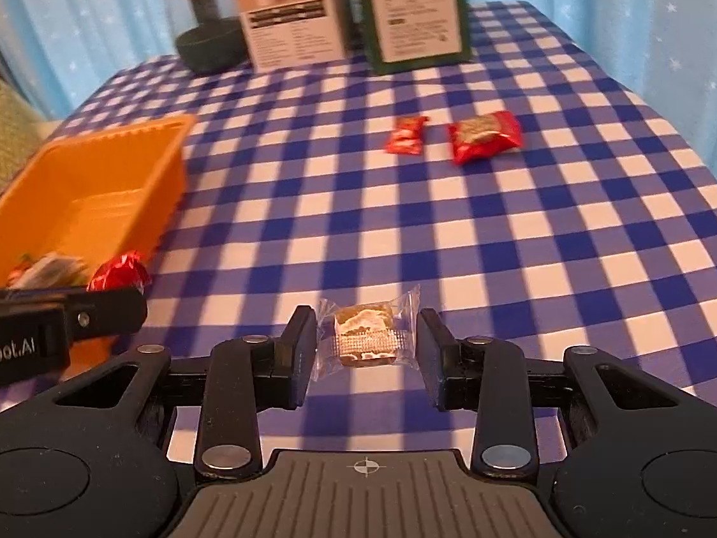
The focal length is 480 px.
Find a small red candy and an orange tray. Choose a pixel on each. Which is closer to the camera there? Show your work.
Small red candy: pixel (481, 136), depth ~ 38.9 cm
Orange tray: pixel (96, 196), depth ~ 46.9 cm
Compare the depths: 38.9 < 46.9
Answer: small red candy
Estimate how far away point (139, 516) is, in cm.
4.3
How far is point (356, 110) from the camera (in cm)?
50.2
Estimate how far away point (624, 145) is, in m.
0.385
